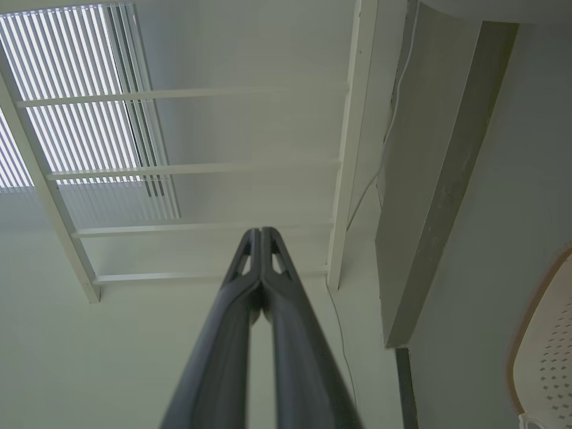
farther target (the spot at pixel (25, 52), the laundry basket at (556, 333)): The spot at pixel (25, 52).
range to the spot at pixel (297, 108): 36.5 inches.
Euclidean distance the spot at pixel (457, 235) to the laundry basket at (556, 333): 14.5 inches.
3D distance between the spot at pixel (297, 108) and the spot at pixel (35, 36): 28.9 inches.
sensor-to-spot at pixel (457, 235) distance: 29.8 inches.
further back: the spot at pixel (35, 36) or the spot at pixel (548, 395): The spot at pixel (35, 36).
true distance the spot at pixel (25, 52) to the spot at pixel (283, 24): 27.0 inches.
